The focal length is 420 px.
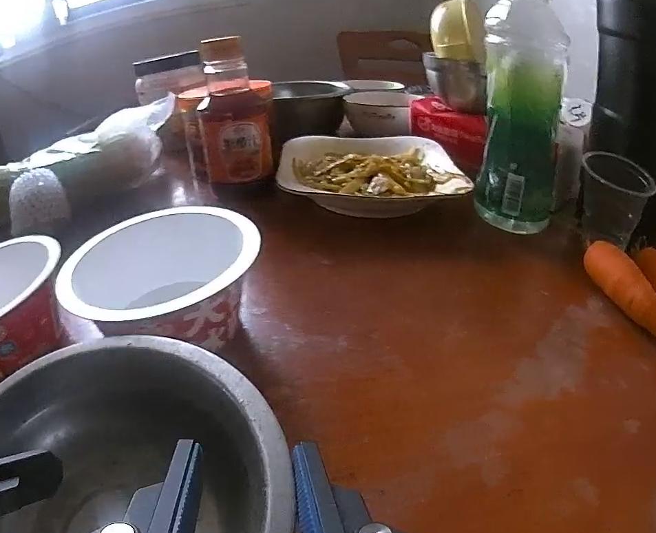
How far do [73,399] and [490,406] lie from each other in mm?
192

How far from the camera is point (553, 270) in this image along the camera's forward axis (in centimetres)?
29.2

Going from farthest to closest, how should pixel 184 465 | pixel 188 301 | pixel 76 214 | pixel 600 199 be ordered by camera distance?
pixel 76 214 → pixel 600 199 → pixel 188 301 → pixel 184 465

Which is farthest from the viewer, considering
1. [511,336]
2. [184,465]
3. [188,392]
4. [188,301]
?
[511,336]

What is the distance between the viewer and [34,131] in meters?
1.158

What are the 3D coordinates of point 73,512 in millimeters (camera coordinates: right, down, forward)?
(-102, 98, 128)

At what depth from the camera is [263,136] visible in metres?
0.364

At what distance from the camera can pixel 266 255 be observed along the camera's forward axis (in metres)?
0.305

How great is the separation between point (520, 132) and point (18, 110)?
1.492 meters

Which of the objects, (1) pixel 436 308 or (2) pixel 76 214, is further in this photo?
(2) pixel 76 214

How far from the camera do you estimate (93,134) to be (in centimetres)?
38.7

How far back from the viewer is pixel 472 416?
18.5cm

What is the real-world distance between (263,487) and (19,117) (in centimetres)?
154.6

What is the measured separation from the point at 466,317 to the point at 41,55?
148.7cm

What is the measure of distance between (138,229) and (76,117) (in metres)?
1.288

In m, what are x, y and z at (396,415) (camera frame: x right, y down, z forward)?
(0.033, 0.067, 0.187)

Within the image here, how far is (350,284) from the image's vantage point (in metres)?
0.274

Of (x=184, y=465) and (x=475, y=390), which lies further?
(x=475, y=390)

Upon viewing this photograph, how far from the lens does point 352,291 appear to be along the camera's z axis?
0.266 metres

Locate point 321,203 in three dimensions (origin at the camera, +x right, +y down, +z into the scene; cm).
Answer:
(-0.5, -5.2, 34.9)

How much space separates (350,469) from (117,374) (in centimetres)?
10.5

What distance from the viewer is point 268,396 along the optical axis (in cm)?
19.6

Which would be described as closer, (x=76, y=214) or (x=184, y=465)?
(x=184, y=465)
